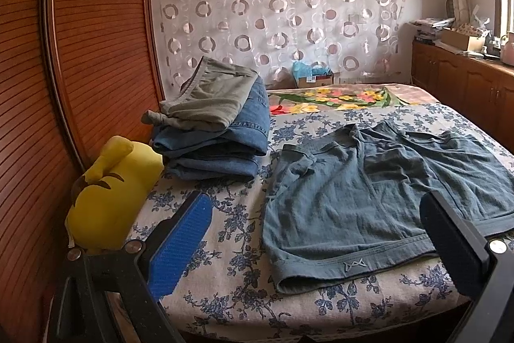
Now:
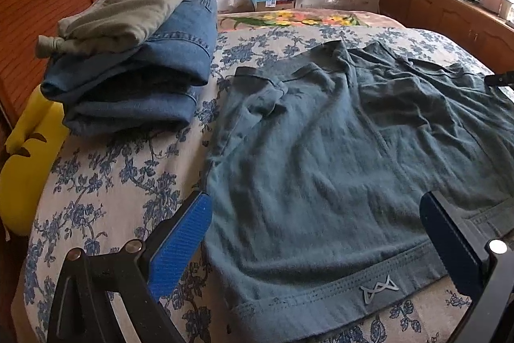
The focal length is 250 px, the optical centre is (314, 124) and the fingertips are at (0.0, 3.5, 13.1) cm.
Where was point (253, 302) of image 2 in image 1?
[285, 260]
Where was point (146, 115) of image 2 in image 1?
[227, 170]
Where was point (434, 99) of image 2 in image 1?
[414, 161]
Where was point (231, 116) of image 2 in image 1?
[281, 174]
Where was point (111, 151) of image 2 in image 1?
[199, 190]
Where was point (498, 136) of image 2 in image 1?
[466, 183]
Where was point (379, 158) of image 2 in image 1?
[368, 199]
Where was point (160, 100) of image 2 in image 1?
[236, 163]
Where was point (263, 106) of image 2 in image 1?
[300, 169]
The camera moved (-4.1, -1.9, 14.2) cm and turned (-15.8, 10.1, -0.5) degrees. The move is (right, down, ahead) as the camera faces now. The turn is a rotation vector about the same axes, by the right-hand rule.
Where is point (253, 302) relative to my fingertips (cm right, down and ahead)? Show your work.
Match in image 1: (285, 260)
Lens distortion: too large to triangulate
Depth ≈ 9.9 cm
Right of the camera ≈ -3.0 cm
Down from the camera ≈ 8.9 cm
Offset = (right, down, depth) - fingertips = (-3.0, 8.9, 9.9) - (0.0, 3.5, 13.1) = (-3.0, 5.4, -3.2) cm
Between the fingers? no
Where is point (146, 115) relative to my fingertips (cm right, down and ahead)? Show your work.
Match in image 1: (227, 170)
Lens distortion: too large to triangulate
Depth ≈ 18.0 cm
Right of the camera ≈ -14.5 cm
Down from the camera ≈ -0.8 cm
Offset = (right, down, depth) - fingertips = (-14.5, -0.8, 18.0) - (0.0, 3.5, 13.1) = (-14.5, -4.3, 4.9) cm
Between the fingers? no
